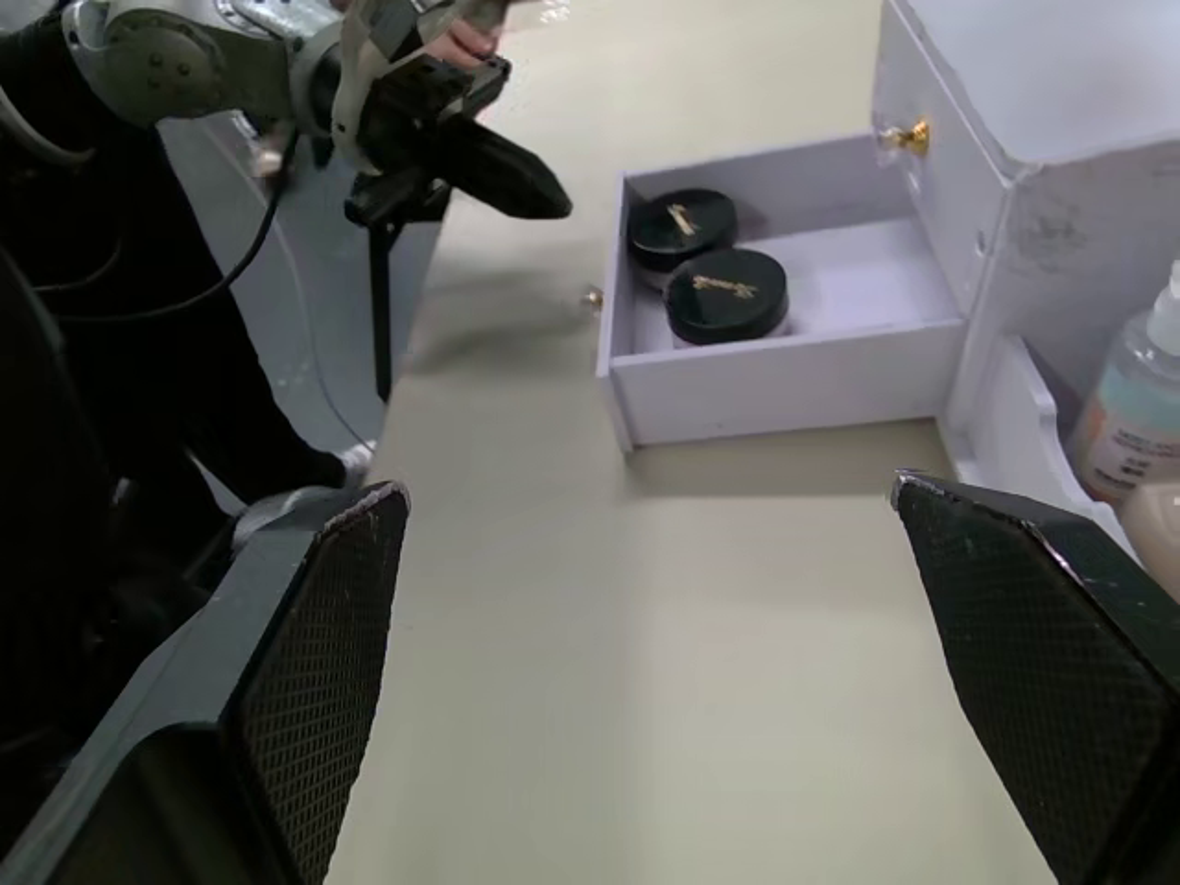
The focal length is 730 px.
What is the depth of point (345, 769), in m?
0.07
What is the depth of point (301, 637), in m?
0.07
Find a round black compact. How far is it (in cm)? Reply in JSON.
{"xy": [727, 295], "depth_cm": 31.2}
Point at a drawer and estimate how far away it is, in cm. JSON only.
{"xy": [871, 345], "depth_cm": 26.2}
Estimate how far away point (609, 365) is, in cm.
28.0
